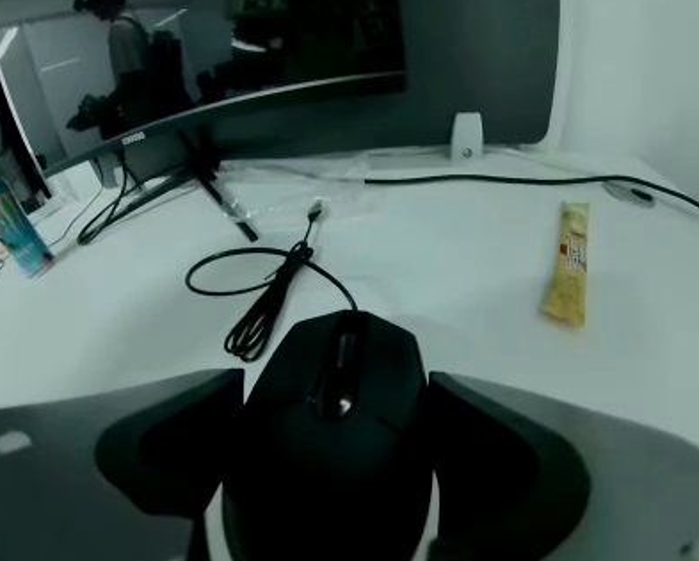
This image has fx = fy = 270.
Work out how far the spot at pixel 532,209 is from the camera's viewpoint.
222 millimetres

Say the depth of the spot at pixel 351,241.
222 millimetres

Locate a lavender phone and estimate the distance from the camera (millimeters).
I'd need a view that shows the lavender phone, and this one doesn't.

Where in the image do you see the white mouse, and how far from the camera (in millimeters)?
I can't see the white mouse here.

